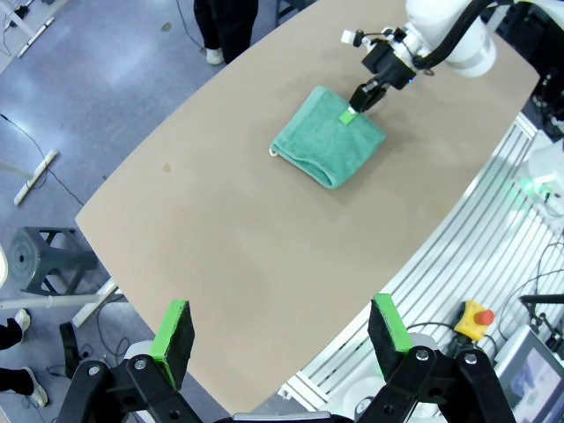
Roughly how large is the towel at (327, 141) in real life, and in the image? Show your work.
Real size ≈ 17.1 cm
Endpoints: (295, 115), (360, 167)
Size in the image = sqrt((360 - 295)^2 + (167 - 115)^2) = 83 px
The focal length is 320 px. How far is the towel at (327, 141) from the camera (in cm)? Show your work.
Distance from the camera = focal length * real size / size in the image = 320 * 17.1 / 83 = 65.9 cm
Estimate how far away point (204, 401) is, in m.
1.411
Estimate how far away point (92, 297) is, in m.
1.433
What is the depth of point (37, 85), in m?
1.884
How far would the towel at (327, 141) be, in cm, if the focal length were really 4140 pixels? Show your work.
Distance from the camera = focal length * real size / size in the image = 4140 * 17.1 / 83 = 852.9 cm
